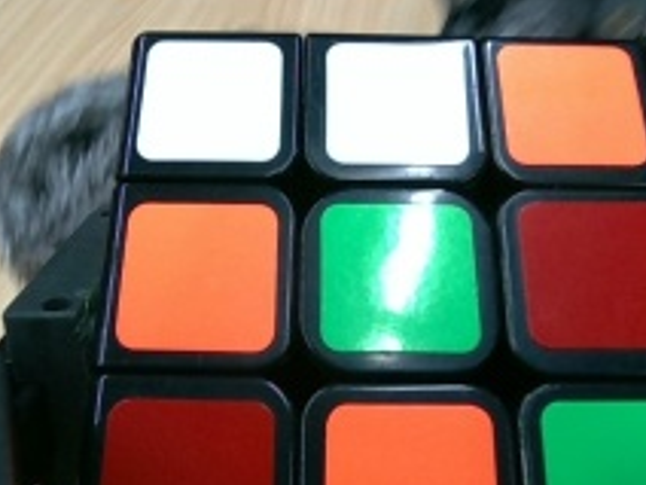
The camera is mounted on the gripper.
Is the cube @ (403, 318) out past 10 centimetres from the camera?
no
Would you say the point at (583, 56) sits under 4.2 centimetres away from the camera?
no
Can you tell if the point at (522, 230) is more than 11 centimetres away from the camera?
no
Say whether the point at (595, 306) is located less than 4 centimetres from the camera that shot this.
no
Looking at this photo, what's the depth of the point at (138, 361) in centimeters? Tell me briefly.
Roughly 7.1 centimetres.
depth from camera for the point at (583, 53)
I need it in centimeters. Tell me briefly.
It's 8.4 centimetres away.
